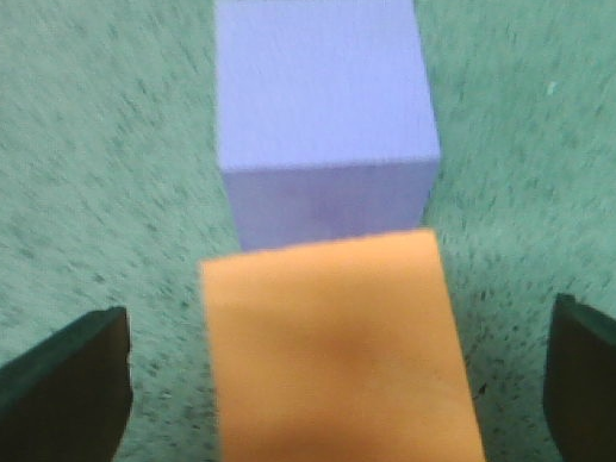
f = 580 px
Input: Please determine how far apart the spot at pixel (282, 279) and the spot at pixel (433, 213) are. Measure in metres.
Output: About 0.091 meters.
Input: Between the spot at pixel (247, 347) and the spot at pixel (541, 268), what's the distance, in metres?
Output: About 0.120 meters.
Input: I'd like the distance from the camera to the spot at pixel (247, 347). Measure in metres.
Output: About 0.137 meters.
Input: Depth estimate for the spot at pixel (541, 268), please. Measure in metres.
Output: About 0.206 meters.
Input: Which is closer: the spot at pixel (505, 98), the spot at pixel (380, 431)?
Output: The spot at pixel (380, 431).
Input: I'd like to know which is nearer the camera: the spot at pixel (282, 279) or the spot at pixel (50, 79).
Output: The spot at pixel (282, 279).
